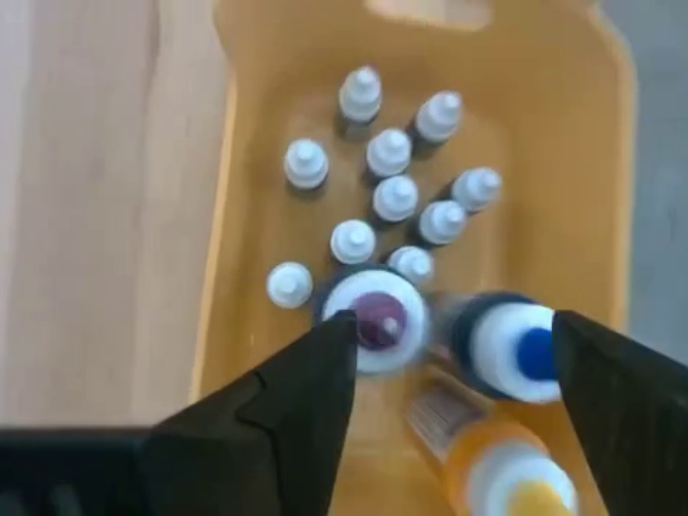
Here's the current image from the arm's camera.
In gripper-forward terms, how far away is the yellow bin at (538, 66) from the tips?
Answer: 0.10 meters
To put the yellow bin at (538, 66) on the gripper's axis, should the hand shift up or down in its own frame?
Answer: Up
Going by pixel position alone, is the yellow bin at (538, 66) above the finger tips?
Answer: Yes
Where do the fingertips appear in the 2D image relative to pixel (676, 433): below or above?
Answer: Above
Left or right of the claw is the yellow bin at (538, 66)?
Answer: Right
